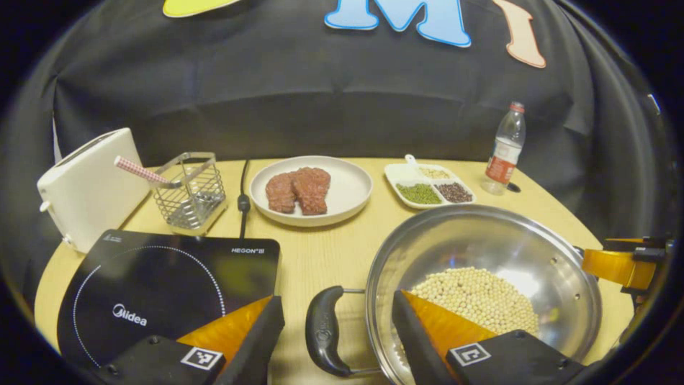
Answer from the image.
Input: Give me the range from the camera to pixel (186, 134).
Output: Approx. 46.2 centimetres
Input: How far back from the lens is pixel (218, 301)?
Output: Approx. 15.9 centimetres
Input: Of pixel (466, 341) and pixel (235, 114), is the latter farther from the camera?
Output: Yes
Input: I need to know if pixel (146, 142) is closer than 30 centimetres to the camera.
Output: No
